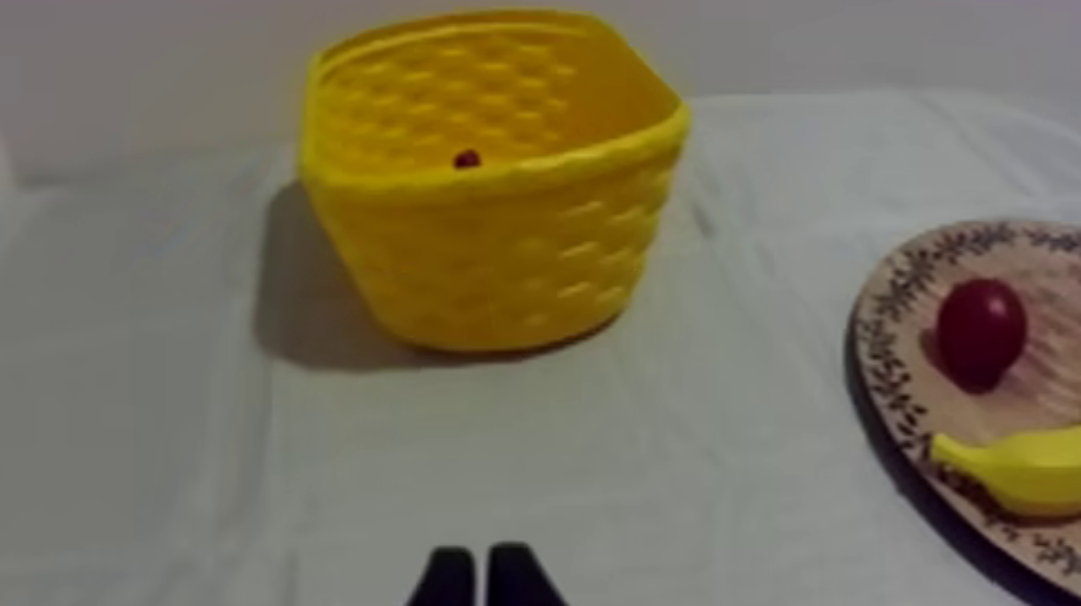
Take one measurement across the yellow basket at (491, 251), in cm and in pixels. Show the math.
True size ≈ 17.0 cm
Edge pixels: (305, 181), (668, 181)
Size in the image = 668 - 305 = 363 px
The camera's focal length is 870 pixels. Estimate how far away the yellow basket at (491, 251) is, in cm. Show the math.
Distance from the camera = focal length * true size / size in the image = 870 * 17.0 / 363 = 40.7 cm
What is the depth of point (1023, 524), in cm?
31.3
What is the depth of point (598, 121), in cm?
51.6
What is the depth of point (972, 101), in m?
0.643
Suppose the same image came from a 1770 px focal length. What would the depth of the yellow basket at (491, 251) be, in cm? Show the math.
Distance from the camera = focal length * true size / size in the image = 1770 * 17.0 / 363 = 82.9 cm
